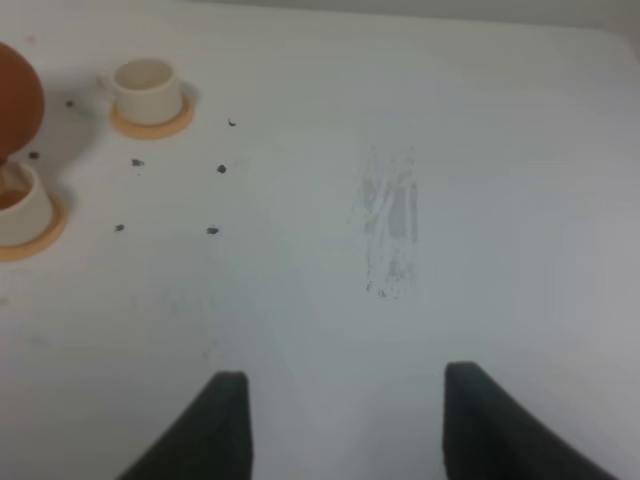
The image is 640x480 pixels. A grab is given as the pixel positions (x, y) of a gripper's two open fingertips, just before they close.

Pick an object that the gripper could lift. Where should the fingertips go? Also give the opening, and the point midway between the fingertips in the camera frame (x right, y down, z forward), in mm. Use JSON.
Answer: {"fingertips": [[97, 110], [194, 95]], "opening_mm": 83, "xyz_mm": [-150, -123, 531]}

